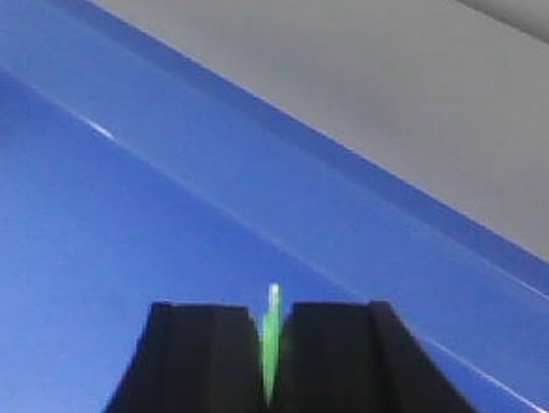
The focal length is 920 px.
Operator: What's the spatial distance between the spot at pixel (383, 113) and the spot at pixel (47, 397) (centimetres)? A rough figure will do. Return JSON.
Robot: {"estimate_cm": 18}
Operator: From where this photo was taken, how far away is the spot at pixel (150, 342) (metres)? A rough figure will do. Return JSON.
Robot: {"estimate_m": 0.11}
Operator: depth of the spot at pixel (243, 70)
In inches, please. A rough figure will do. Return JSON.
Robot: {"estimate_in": 14}
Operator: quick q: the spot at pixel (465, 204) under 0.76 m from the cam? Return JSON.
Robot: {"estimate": true}
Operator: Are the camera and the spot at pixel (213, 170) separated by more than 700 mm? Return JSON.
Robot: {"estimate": false}
